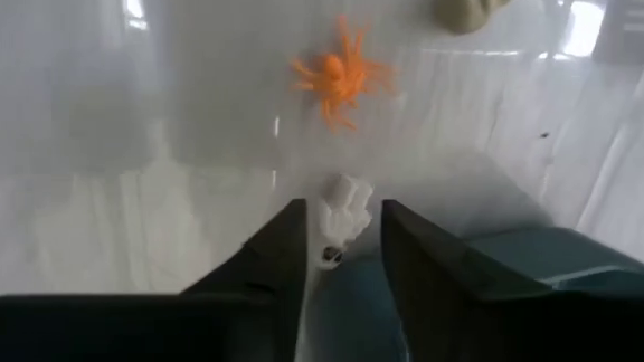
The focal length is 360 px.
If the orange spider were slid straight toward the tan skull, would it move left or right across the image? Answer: right
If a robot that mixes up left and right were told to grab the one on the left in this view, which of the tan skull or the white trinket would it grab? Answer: the tan skull
